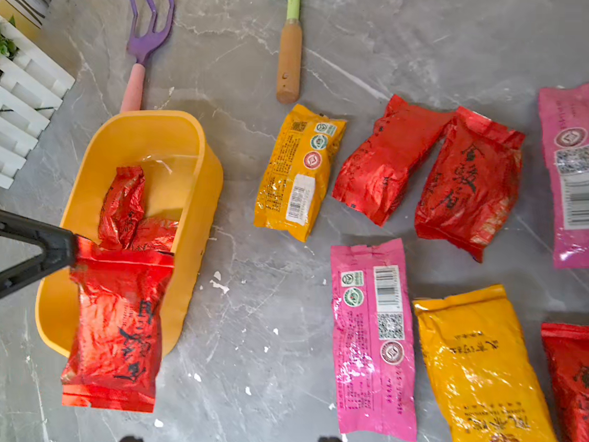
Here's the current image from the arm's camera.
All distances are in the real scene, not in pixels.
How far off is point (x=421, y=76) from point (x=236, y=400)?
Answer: 32 cm
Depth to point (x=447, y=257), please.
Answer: 30 cm
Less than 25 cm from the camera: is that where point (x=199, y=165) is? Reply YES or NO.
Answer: NO
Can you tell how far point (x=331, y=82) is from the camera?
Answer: 39 cm
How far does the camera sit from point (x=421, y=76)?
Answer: 36 cm
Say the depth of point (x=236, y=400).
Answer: 30 cm
